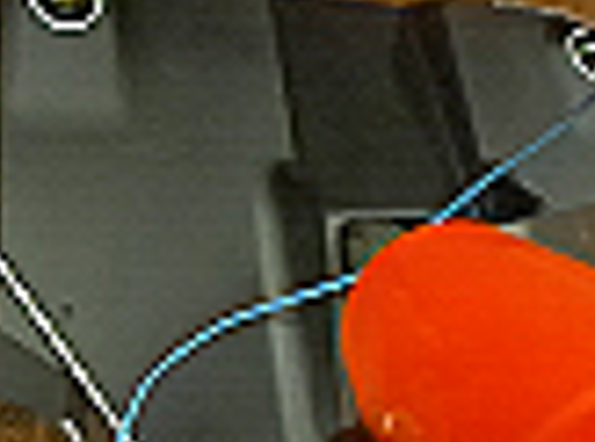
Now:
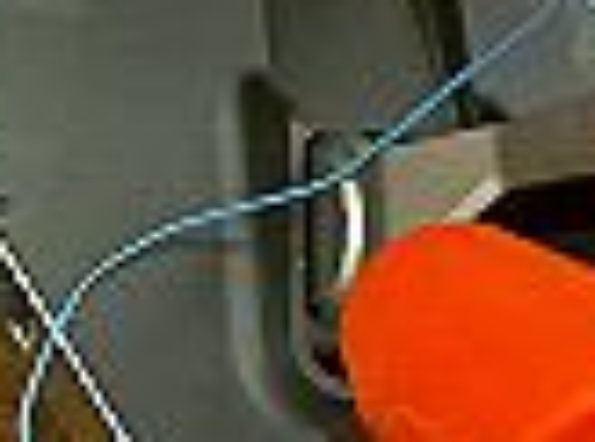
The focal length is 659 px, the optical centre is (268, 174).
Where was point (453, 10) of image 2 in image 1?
[455, 87]
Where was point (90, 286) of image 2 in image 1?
[152, 387]
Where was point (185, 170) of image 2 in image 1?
[228, 265]
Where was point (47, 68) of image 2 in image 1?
[94, 179]
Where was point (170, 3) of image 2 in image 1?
[202, 107]
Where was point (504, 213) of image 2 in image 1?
hidden
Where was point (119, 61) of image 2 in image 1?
[160, 166]
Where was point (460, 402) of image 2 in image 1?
on the gripper
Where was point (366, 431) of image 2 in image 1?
on the gripper
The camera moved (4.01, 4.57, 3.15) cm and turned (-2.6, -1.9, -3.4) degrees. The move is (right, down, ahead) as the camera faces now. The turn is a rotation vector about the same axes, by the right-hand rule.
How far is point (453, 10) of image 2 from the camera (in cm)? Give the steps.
In image 1: (455, 87)
Lens distortion: small
Corrected for the turn = (455, 87) rotated by (2.6, 1.9, 3.4) degrees = (486, 67)
Disparity in y = 67 − 10 = 57 px
Pixels from centre = 67 − 174 = -107 px
Depth = (focal length × move down − pixels from centre × move ahead) / disparity = (659 × 4.57 − (-107) × 3.15) / 57 = (3011.63 − (-337.05)) / 57 = 3348.68 / 57 = 58.7 cm
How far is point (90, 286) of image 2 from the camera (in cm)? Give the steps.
In image 1: (152, 387)
Lens distortion: small
Corrected for the turn = (152, 387) rotated by (2.6, 1.9, 3.4) degrees = (164, 347)
Disparity in x = 164 − 90 = 74 px
Pixels from centre = 164 − 268 = -104 px
Depth = (focal length × move right − pixels from centre × move ahead) / disparity = (659 × 4.01 − (-104) × 3.15) / 74 = (2642.59 − (-327.6)) / 74 = 2970.19 / 74 = 40.1 cm
